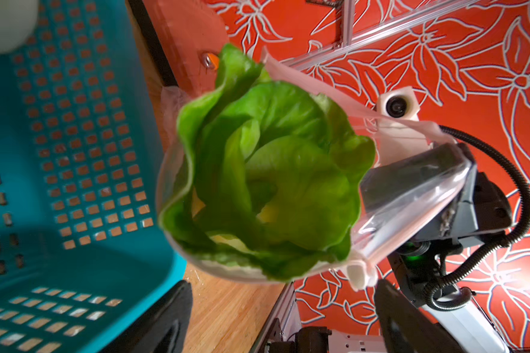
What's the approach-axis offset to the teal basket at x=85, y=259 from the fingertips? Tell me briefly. Looks like 5.3 centimetres.
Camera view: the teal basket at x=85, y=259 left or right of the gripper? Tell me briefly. Looks like left.
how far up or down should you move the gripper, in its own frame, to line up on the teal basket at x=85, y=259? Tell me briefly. It's 4.2 centimetres down in the gripper's frame.
